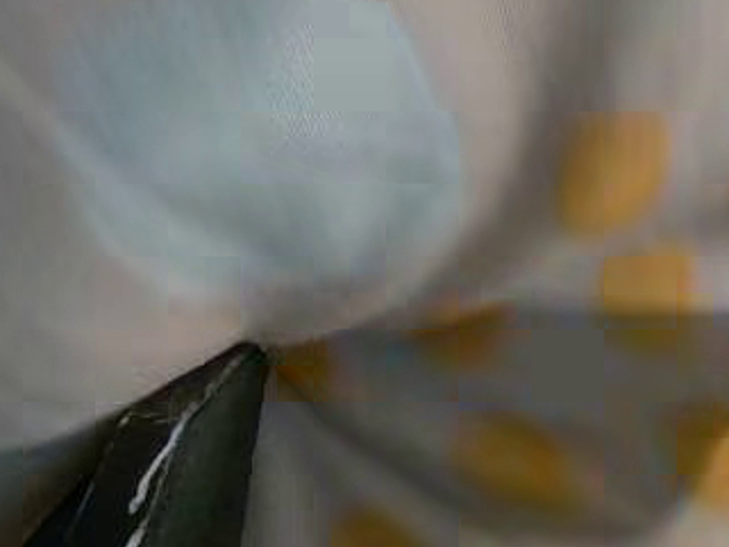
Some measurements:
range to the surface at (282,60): 8 centimetres
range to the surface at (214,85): 7 centimetres
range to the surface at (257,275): 9 centimetres
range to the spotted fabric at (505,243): 10 centimetres
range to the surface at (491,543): 12 centimetres
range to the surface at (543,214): 10 centimetres
